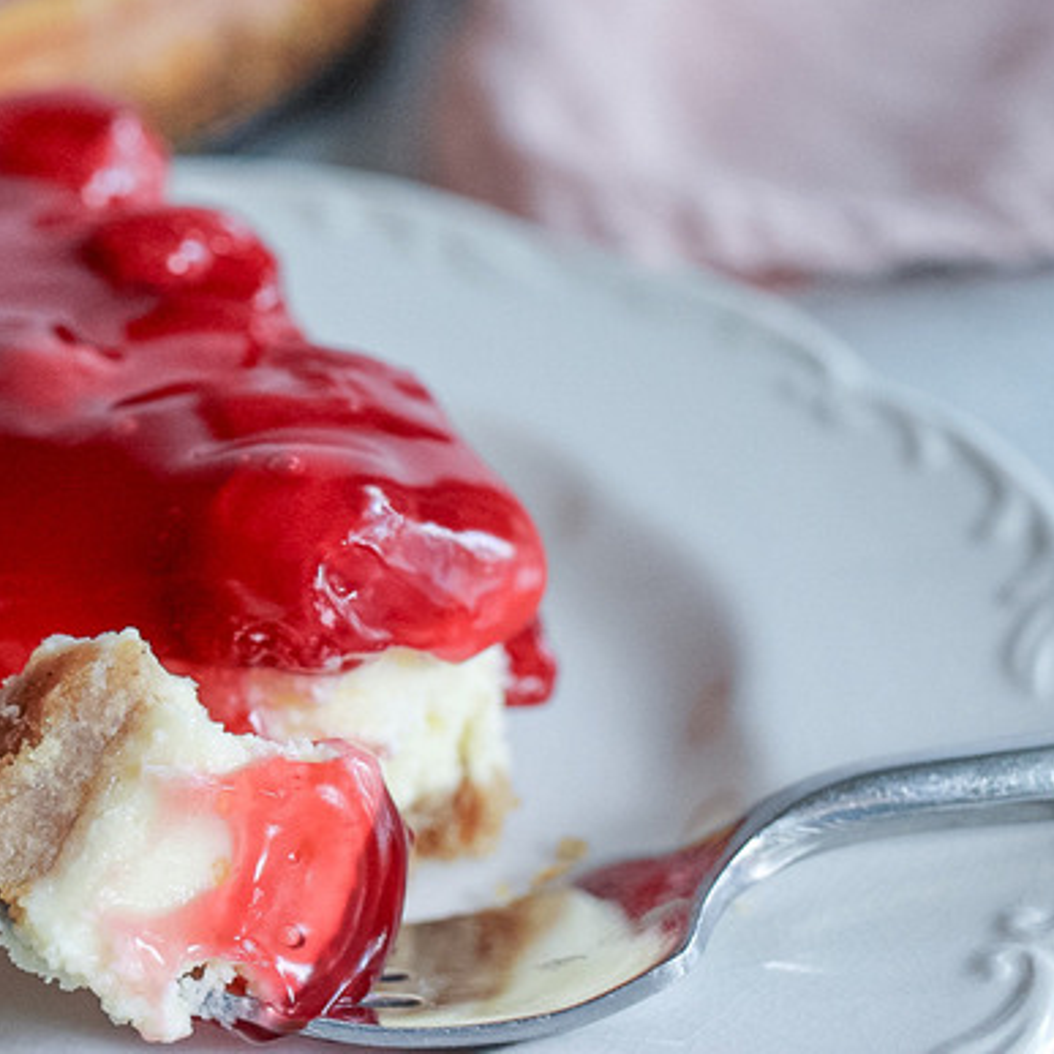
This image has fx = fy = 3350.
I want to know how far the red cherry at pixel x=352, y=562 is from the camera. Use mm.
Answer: 215
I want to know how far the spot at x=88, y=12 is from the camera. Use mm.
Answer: 310
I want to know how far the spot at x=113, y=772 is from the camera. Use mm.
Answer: 202
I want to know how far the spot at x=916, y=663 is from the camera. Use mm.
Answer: 234
